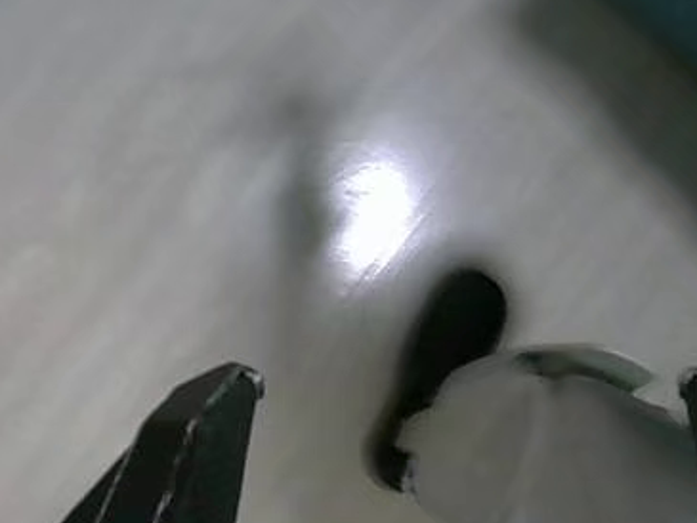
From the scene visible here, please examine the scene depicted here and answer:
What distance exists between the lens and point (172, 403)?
9.6 cm

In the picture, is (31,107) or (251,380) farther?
(31,107)

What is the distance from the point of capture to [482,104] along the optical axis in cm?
55.0

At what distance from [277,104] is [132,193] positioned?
0.388 feet

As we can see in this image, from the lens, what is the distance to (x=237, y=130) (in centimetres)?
55.5

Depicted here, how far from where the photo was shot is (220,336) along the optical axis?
56.0 cm

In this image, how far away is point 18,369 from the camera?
22.25 inches

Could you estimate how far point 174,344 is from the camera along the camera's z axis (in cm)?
56.0

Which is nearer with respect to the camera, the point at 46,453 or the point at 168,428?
the point at 168,428

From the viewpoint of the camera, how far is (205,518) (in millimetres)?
87

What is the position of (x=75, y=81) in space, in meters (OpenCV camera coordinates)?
(-0.186, -0.124, 0.558)

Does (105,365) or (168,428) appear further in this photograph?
(105,365)

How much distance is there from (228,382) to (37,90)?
20.24 inches

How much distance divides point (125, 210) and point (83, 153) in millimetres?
48

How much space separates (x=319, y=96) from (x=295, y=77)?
0.02 meters

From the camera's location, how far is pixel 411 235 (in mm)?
555

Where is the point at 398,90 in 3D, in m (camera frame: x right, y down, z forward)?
(0.035, -0.121, 0.552)

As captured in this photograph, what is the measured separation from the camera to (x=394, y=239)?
55.5 centimetres

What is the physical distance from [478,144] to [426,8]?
0.10m

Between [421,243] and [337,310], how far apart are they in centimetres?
7.7

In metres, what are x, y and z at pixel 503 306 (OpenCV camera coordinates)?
(0.112, 0.032, 0.553)
